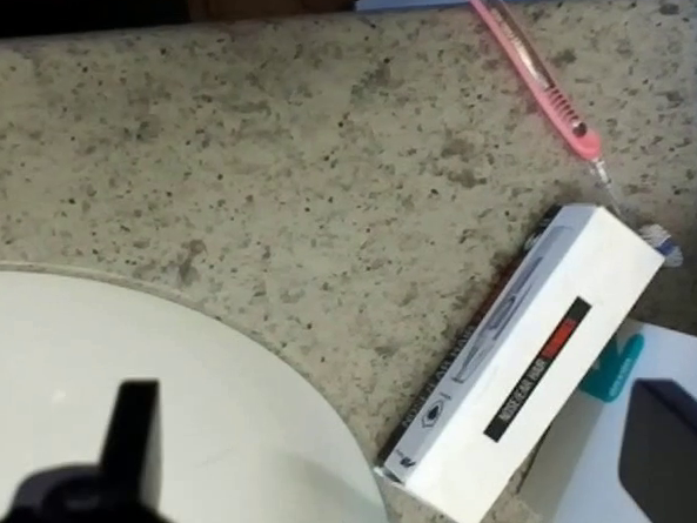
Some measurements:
Guess the length of the small white box. -> 6.3 inches
Quick one: depth of the small white box? -> 16.0 inches
Teleop here, how wide is the small white box so I can set the jaws? -> 2.1 inches
